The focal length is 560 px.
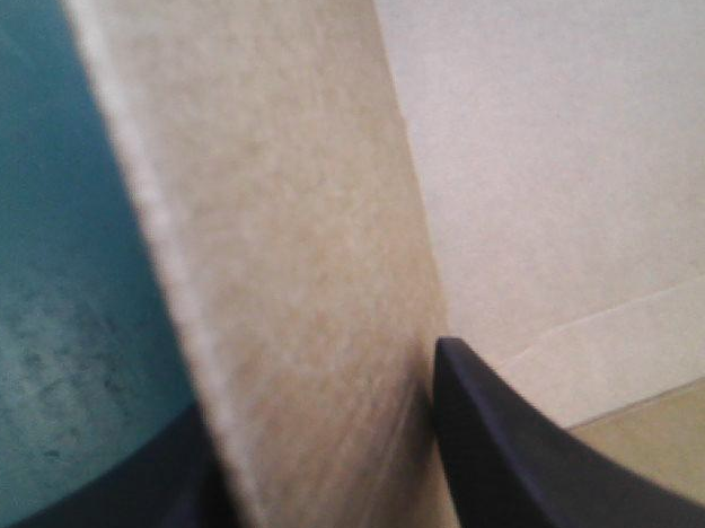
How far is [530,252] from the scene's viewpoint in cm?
17.1

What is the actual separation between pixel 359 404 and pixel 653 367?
127 mm

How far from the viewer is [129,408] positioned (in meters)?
0.173

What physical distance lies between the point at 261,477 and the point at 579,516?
0.035 m

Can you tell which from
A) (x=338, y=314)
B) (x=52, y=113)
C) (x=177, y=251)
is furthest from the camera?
(x=52, y=113)

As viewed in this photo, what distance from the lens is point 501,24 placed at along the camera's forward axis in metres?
0.157

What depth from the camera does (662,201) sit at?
0.169 m

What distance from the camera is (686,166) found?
168 mm

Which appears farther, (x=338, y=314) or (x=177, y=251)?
(x=338, y=314)

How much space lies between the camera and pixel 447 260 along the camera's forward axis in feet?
0.556

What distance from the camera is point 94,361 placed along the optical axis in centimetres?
16.9

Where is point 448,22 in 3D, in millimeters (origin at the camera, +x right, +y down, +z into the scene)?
(27, -69, 156)

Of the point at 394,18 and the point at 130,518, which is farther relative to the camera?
the point at 394,18

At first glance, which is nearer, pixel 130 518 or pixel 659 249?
pixel 130 518

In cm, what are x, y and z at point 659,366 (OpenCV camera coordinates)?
(9.7, 3.2, 18.1)

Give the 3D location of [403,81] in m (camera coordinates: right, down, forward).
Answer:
(0.015, -0.052, 0.158)

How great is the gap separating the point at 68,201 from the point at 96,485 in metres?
0.110

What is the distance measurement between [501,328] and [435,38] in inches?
3.50

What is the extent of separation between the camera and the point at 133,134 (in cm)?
5.9

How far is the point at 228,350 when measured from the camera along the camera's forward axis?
6.7 centimetres

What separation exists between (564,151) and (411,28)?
5.8 centimetres

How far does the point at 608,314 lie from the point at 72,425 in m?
0.167

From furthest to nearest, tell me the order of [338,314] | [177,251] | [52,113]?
[52,113], [338,314], [177,251]
